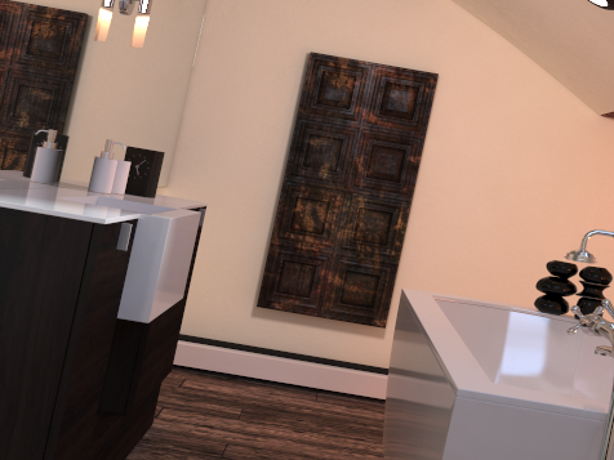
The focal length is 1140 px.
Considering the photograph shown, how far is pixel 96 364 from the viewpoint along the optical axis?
276 cm

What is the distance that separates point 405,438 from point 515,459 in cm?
89

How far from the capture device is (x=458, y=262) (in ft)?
18.6

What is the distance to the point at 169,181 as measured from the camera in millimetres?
5701

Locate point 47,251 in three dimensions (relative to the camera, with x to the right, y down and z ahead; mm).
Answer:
(-556, 46, 2487)

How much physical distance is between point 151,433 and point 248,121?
1.96 meters

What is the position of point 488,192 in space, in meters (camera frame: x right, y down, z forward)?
(0.90, -0.19, 5.65)

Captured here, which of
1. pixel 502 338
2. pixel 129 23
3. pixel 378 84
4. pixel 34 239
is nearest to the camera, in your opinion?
pixel 34 239

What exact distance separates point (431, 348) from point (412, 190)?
2.77 metres

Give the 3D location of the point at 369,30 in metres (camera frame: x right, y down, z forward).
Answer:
(0.31, -1.00, 5.65)

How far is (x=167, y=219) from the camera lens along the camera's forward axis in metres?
2.89

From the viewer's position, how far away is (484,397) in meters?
2.24

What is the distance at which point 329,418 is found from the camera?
4981mm

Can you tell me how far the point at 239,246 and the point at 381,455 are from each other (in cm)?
160

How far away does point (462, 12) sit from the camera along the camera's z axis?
18.5 ft

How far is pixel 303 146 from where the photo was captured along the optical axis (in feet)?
18.4

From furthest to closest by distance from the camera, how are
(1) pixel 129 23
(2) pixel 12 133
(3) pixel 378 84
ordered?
(3) pixel 378 84, (1) pixel 129 23, (2) pixel 12 133

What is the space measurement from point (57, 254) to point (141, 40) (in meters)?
1.56

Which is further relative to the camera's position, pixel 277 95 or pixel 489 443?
pixel 277 95

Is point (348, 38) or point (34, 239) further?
point (348, 38)

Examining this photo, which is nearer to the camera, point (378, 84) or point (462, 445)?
point (462, 445)

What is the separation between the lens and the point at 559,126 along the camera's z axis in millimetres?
5631

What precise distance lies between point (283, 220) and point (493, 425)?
3433 millimetres
